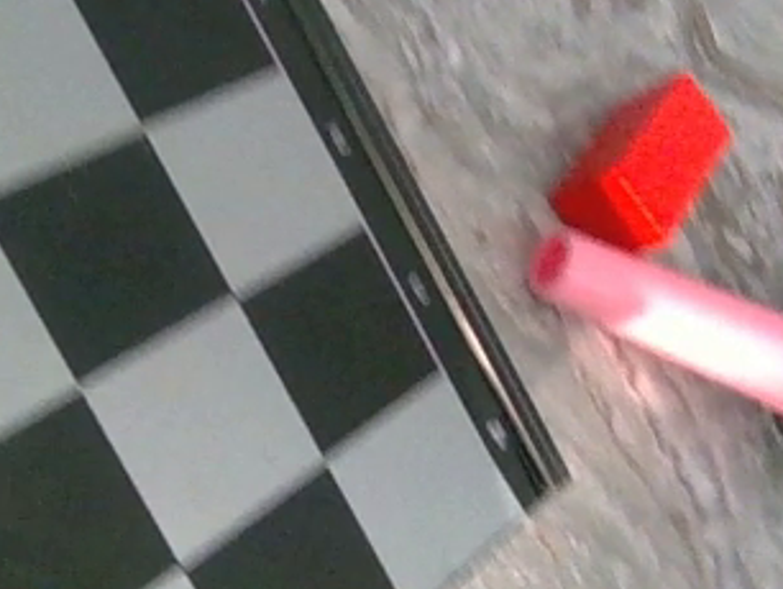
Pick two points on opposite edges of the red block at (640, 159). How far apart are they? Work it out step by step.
Physical span ≈ 3.9 cm
Opposite edges: (599, 128), (695, 201)
Apparent span = √((695 - 599)² + (201 - 128)²) = 121 px
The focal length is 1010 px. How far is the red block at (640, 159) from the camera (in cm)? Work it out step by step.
Distance = focal length × physical span / apparent span = 1010 × 3.9 / 121 = 32.6 cm
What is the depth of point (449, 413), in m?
0.235
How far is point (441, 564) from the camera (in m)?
0.225
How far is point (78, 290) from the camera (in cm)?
19.3
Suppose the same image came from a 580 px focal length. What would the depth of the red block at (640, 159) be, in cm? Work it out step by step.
Distance = focal length × physical span / apparent span = 580 × 3.9 / 121 = 18.7 cm
